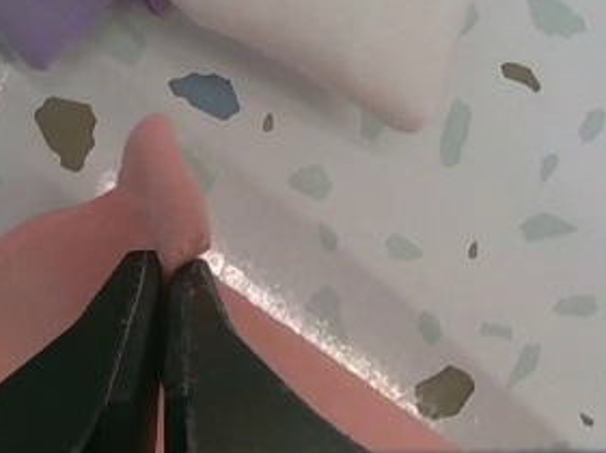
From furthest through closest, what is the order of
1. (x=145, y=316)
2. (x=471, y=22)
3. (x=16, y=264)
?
(x=471, y=22), (x=16, y=264), (x=145, y=316)

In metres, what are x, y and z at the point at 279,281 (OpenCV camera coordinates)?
(-0.007, 0.015, 0.234)

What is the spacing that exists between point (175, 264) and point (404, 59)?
8.6cm

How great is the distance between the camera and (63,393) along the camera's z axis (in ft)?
0.280

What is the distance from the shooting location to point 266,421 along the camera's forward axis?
80mm

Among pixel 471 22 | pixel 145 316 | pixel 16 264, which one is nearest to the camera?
pixel 145 316

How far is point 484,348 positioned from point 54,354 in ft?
0.594

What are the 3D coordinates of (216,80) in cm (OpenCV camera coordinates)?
(-2.4, -3.9, 22.4)

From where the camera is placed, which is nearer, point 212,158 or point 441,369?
point 212,158

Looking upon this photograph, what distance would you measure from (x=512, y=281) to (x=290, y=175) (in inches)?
2.99

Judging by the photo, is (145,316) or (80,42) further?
(80,42)

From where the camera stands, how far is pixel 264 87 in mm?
229

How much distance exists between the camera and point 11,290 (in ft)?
0.676

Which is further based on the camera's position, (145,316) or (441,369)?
(441,369)

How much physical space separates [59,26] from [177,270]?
0.080m

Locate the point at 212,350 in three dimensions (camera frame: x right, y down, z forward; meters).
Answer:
(-0.011, 0.014, 0.099)

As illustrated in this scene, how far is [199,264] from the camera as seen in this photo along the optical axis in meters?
0.136

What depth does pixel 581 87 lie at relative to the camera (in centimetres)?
26.3

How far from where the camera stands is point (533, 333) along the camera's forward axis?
0.262m

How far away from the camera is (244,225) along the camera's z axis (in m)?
0.230

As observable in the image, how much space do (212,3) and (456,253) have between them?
0.377 ft

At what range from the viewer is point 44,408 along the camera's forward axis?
81mm

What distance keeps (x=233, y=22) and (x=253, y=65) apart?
51 millimetres
